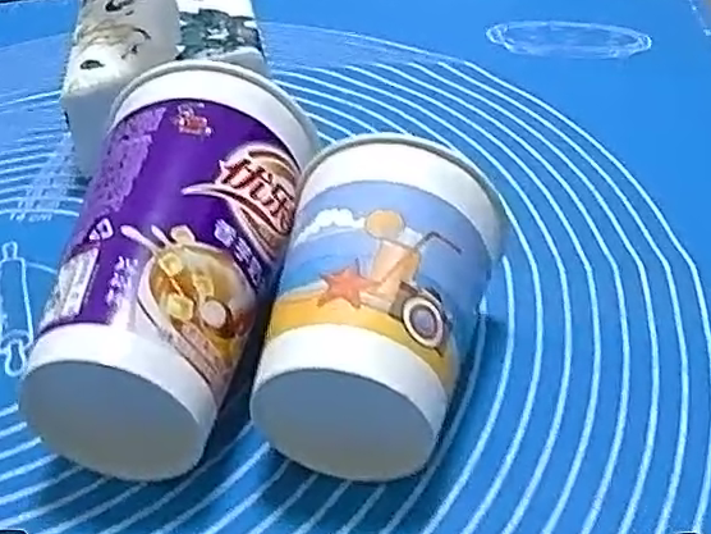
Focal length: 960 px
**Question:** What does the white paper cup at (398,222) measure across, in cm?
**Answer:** ~5.4 centimeters

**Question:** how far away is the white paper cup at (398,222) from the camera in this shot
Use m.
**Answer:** ~0.257 meters

